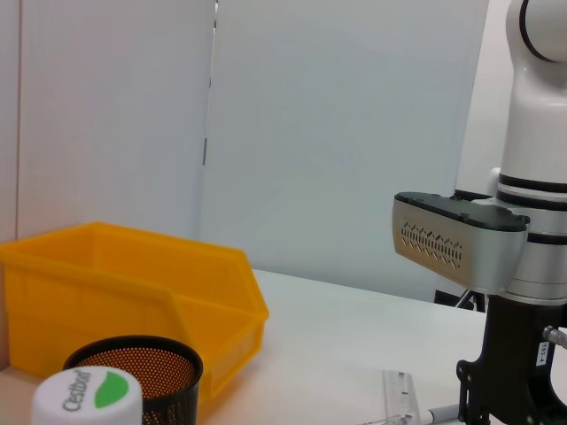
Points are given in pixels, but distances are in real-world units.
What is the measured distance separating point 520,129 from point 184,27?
555mm

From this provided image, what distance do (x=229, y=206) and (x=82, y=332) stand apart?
1.521 feet

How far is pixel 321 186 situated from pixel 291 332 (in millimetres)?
283

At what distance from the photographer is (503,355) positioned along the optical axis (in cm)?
35.5

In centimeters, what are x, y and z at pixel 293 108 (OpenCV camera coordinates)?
(2.5, -16.6, 84.1)

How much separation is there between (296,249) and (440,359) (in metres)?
0.329

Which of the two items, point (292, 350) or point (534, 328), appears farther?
point (292, 350)

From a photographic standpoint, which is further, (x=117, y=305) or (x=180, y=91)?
(x=180, y=91)

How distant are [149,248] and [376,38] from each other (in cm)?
46.2

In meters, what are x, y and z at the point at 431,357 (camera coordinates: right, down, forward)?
(0.177, 0.164, 0.623)

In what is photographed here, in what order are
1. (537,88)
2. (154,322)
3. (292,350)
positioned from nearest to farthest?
(537,88), (154,322), (292,350)

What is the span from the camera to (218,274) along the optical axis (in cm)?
54.6

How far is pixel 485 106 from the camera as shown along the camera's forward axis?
2.343 metres

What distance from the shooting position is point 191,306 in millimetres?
555

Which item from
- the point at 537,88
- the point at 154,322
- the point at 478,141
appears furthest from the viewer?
the point at 478,141

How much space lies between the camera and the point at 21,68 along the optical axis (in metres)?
0.486

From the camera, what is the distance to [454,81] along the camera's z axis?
0.783 meters

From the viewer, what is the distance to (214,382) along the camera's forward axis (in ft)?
1.446

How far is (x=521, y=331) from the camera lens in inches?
13.41

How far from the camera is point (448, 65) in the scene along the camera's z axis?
781mm

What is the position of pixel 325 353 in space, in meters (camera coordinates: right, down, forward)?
(0.054, 0.156, 0.604)

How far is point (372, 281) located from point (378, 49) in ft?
1.178

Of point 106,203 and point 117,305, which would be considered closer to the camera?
point 117,305
